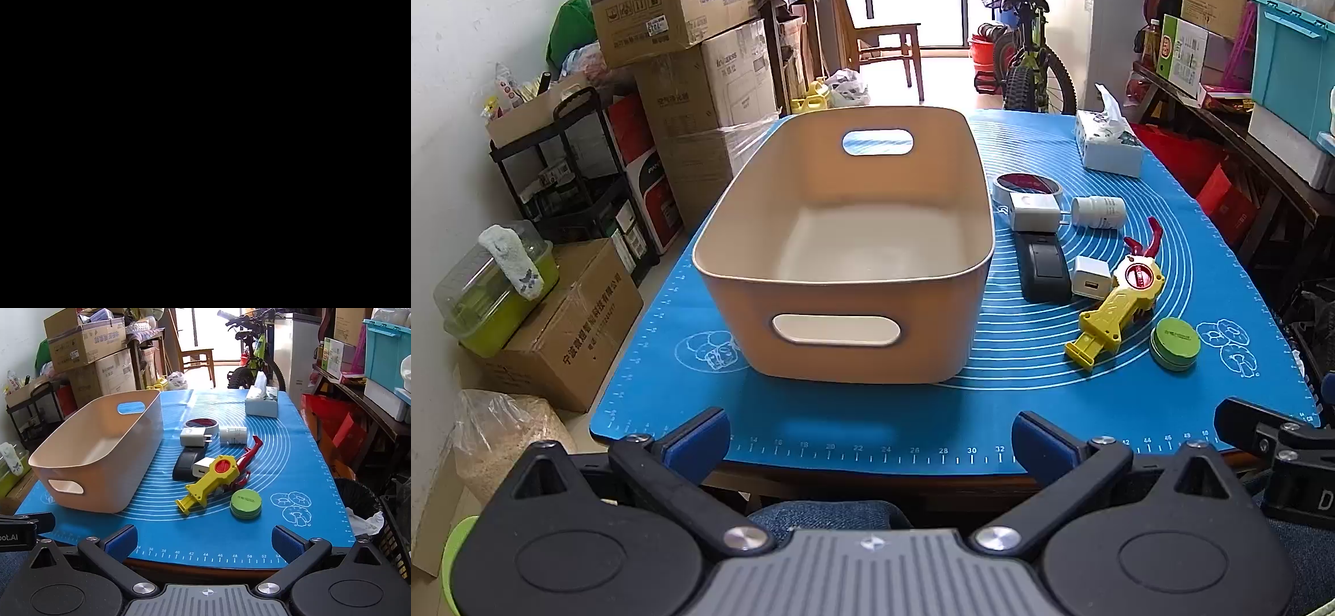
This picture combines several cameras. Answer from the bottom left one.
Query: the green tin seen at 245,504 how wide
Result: About 0.048 metres, judging by the image.
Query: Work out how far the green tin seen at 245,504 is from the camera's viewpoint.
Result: Roughly 0.313 metres.
